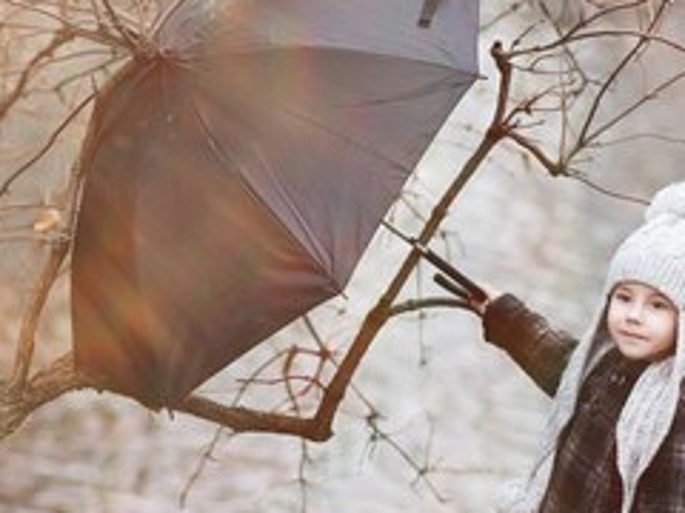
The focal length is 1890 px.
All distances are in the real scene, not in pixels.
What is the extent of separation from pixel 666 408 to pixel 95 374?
4.44 ft

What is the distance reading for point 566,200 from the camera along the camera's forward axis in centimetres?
1492

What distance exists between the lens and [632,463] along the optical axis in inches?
172

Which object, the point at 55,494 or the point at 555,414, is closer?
the point at 555,414

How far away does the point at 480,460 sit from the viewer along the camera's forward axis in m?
10.7

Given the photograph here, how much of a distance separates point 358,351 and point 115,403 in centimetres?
687

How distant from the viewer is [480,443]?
35.9 feet

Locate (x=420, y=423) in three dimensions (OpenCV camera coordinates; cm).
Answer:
(46, 98, 1102)

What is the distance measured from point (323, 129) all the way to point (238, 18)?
0.31 m

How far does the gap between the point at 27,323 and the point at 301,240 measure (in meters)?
0.93

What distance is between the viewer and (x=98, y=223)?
4.35 metres

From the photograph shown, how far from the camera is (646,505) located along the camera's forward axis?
4.43 m

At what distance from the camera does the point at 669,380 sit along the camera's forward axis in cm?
439

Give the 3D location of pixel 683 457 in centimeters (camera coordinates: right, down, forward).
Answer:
(80, 47, 441)

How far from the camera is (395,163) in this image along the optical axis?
4.23 m

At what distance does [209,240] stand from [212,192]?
11 cm

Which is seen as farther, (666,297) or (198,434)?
(198,434)

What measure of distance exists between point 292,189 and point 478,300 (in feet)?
2.67

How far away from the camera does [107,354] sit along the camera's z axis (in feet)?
14.6

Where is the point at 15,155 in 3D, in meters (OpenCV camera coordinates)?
(-1.11, -0.34, 6.44)

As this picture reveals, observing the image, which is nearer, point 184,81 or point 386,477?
point 184,81
